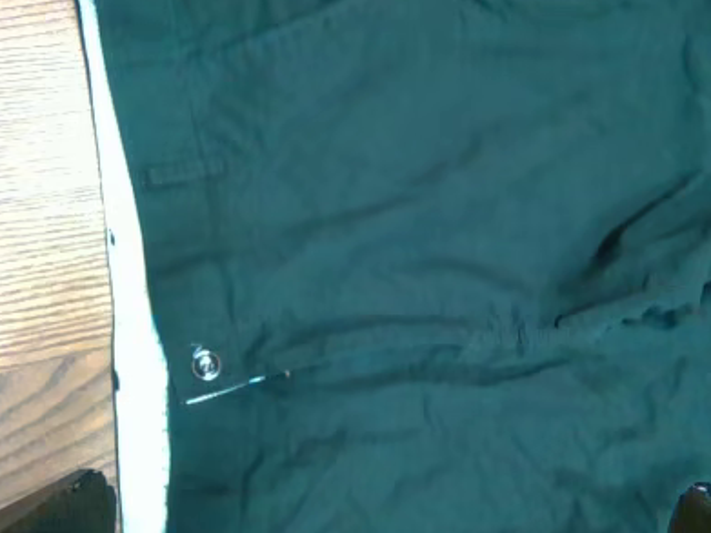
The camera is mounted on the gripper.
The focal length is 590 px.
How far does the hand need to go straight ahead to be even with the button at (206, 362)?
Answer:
0.213 metres
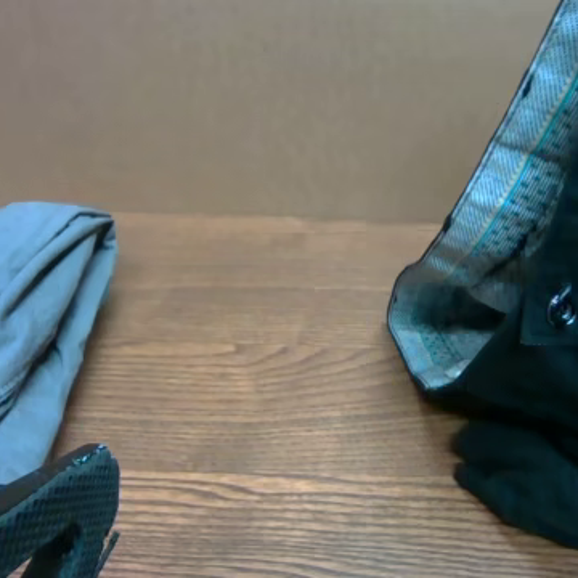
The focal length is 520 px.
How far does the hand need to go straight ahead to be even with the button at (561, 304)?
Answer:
0.124 metres
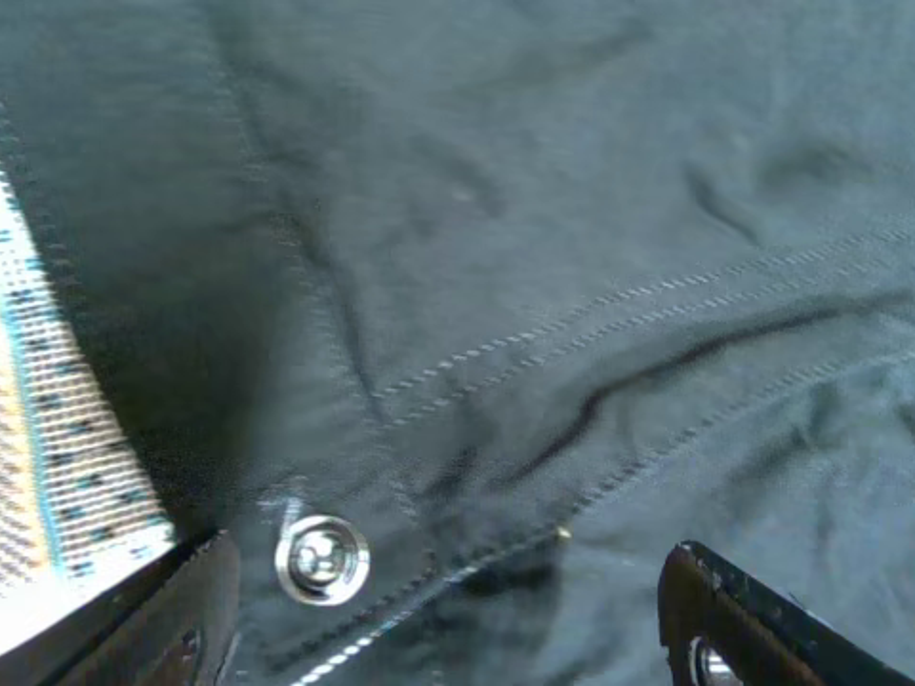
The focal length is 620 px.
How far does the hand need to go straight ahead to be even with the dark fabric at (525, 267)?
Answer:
0.063 metres
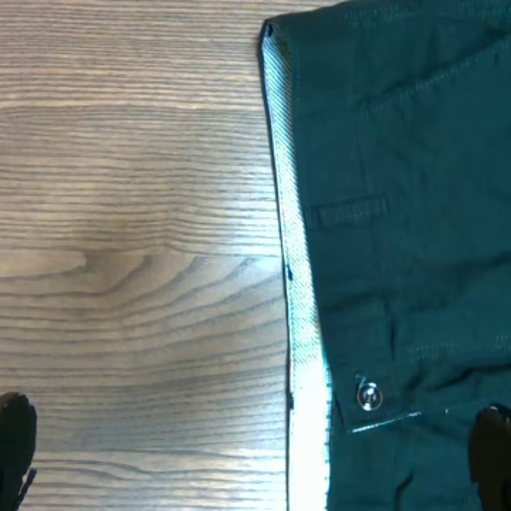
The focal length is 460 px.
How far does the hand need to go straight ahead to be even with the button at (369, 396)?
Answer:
0.145 metres
